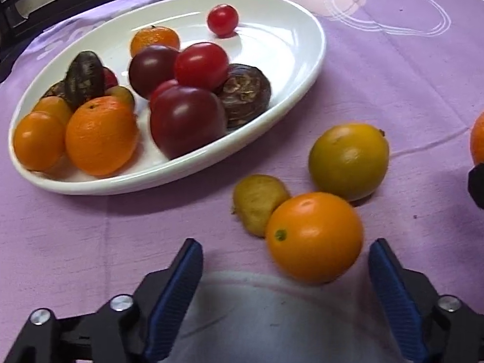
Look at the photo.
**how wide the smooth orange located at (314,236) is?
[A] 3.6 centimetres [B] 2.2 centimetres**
A

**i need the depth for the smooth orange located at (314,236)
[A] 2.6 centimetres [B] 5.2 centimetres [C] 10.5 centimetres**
C

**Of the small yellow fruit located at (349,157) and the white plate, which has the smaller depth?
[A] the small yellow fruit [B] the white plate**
A

